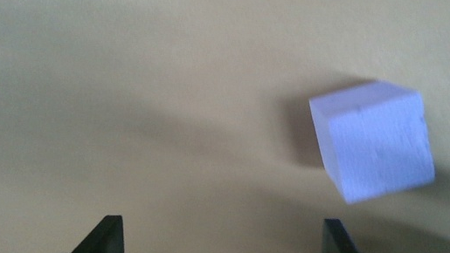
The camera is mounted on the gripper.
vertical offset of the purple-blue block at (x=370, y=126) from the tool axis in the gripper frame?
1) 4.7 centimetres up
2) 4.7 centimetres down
1)

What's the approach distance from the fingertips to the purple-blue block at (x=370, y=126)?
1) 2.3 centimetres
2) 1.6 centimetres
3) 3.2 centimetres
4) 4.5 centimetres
4)

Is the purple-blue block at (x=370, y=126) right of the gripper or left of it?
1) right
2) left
1)

